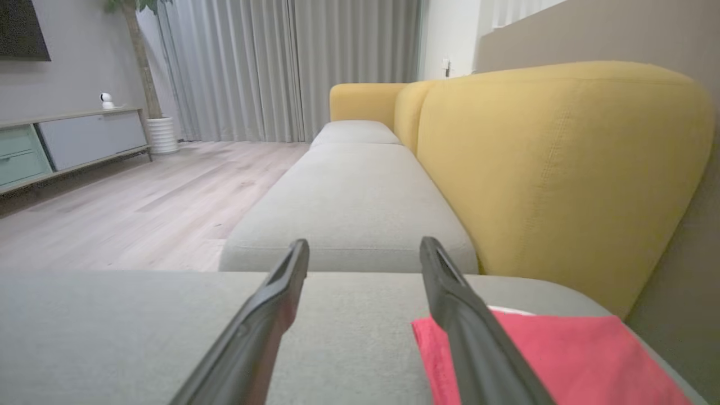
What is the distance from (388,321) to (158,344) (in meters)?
0.25

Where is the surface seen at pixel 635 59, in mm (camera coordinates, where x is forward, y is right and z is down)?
(556, 587, -354)

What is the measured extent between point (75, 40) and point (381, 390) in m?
3.48

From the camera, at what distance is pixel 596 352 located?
0.22 meters

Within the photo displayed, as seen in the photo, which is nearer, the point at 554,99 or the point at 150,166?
the point at 554,99

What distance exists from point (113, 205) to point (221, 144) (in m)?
2.00

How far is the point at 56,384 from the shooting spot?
23.6 cm

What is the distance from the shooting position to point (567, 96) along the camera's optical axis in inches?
16.69

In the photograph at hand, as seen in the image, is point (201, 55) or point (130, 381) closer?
point (130, 381)

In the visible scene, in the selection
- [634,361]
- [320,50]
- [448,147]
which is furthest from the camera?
[320,50]

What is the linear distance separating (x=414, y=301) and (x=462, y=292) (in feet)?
0.95

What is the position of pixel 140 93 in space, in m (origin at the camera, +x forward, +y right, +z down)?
(2.877, -2.349, -1.409)

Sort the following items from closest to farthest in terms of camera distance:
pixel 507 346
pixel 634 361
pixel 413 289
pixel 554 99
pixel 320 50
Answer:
pixel 507 346 < pixel 634 361 < pixel 413 289 < pixel 554 99 < pixel 320 50

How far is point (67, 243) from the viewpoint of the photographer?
1231 millimetres

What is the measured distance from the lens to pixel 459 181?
797 millimetres

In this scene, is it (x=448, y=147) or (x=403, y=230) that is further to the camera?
(x=448, y=147)

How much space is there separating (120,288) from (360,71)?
3474 mm

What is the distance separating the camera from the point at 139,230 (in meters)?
1.34

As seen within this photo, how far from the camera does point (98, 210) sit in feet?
5.16

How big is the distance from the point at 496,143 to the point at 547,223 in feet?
0.65

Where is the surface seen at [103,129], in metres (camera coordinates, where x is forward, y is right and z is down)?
(2.112, -2.031, -0.757)

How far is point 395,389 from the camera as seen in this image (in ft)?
0.80

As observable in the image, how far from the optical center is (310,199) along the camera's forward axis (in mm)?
700
